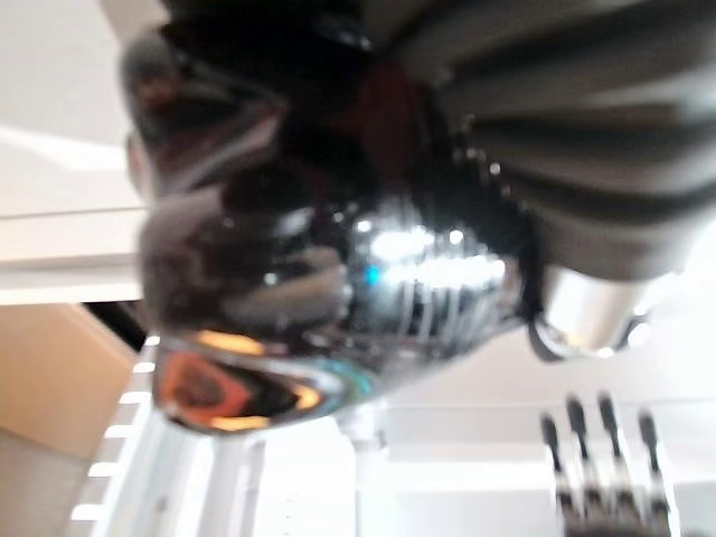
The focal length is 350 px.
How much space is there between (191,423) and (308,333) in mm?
29

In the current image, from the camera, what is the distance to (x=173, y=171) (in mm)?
63

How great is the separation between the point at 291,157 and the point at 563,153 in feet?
0.16

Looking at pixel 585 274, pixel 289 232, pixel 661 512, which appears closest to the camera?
pixel 289 232

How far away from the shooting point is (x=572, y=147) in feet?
0.20

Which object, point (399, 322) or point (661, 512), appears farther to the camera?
point (661, 512)

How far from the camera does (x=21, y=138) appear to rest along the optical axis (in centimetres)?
21.0

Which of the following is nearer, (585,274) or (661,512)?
(585,274)

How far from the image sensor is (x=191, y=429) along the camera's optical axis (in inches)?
2.68

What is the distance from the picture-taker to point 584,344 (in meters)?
0.10

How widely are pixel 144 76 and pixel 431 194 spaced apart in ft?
0.18

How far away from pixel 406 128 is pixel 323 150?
1.7cm

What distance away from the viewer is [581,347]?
9.8 cm

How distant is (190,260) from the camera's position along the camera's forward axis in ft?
0.20

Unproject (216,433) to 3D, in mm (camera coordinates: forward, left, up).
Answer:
(70, 29, -29)

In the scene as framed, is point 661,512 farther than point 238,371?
Yes

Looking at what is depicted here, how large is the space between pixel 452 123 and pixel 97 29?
20.2cm

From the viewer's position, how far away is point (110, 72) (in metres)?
0.18

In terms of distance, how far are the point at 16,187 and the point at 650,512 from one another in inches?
19.56

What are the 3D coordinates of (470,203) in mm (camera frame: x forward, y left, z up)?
(73, -22, 18)

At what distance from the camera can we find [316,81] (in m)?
0.06

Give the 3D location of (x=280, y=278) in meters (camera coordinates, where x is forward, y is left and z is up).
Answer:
(0.061, 0.015, 0.002)

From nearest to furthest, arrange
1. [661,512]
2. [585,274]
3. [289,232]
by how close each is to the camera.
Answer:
1. [289,232]
2. [585,274]
3. [661,512]
